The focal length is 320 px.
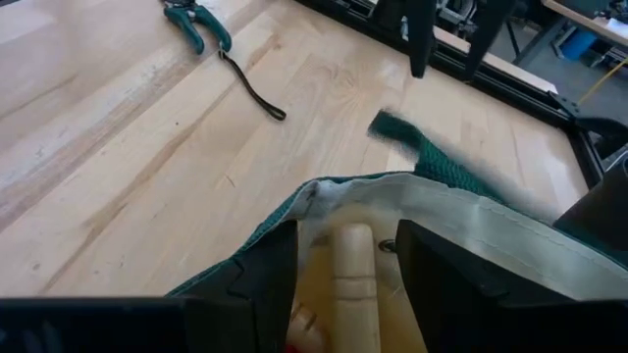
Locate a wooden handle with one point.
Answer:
(353,249)

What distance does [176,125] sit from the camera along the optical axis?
29.1cm

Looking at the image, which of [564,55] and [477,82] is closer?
[477,82]

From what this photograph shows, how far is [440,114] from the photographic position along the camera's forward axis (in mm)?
449

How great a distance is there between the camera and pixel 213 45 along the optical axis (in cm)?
38.0

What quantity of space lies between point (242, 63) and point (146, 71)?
10.6 cm

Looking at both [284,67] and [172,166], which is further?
[284,67]

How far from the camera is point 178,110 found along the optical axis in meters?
0.302

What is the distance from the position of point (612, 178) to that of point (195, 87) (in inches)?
16.89

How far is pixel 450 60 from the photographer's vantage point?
0.526 metres

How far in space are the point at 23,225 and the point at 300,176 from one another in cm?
20.3

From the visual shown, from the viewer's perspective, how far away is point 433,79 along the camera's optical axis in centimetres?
50.4

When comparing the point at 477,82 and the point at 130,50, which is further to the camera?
the point at 477,82

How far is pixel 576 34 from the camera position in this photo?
10.301ft

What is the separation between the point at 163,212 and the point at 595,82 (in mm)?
4114

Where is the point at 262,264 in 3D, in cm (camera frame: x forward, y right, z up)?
(7.2, -1.2, -1.9)

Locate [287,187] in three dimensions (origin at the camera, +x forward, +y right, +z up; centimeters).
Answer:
(28.8, -2.6, -0.8)

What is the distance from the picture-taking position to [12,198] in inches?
8.31
